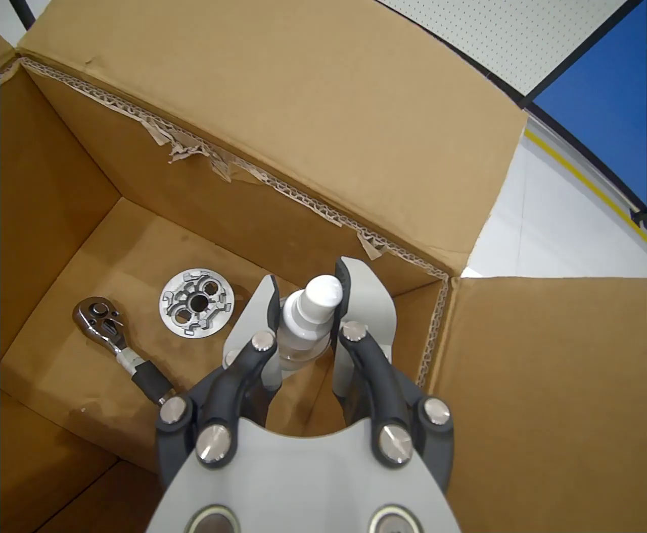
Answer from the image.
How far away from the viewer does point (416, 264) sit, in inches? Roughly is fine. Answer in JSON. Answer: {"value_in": 6}
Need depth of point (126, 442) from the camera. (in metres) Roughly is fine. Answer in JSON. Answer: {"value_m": 0.21}
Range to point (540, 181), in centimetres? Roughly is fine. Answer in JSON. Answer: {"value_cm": 148}
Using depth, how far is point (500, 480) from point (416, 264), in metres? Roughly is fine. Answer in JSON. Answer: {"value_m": 0.10}
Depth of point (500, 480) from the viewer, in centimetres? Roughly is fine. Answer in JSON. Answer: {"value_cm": 8}
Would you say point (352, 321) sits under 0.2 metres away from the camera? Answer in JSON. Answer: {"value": true}
